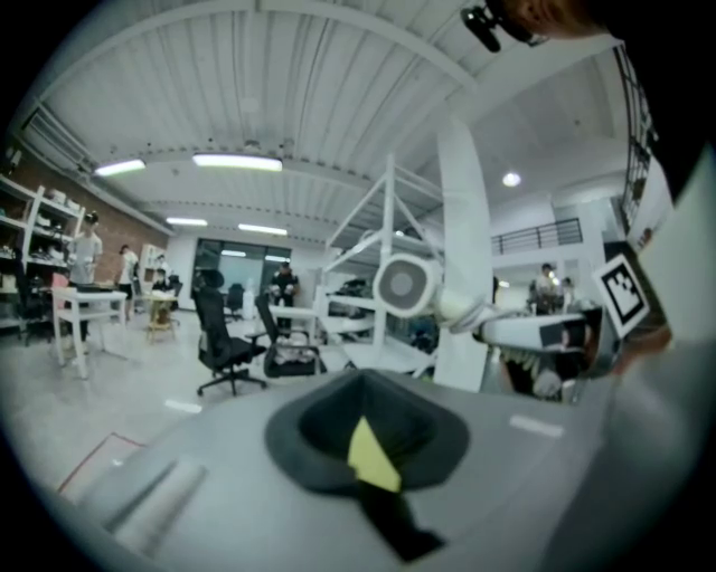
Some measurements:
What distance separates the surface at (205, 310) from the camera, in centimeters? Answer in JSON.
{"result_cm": 108.6}
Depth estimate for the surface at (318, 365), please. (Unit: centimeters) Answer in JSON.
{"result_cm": 121.5}
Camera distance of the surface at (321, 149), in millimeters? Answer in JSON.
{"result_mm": 1853}
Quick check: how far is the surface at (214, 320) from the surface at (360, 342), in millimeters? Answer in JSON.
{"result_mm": 1264}
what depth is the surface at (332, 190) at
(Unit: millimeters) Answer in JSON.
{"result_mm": 2832}
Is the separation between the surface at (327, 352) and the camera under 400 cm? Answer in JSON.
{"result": true}
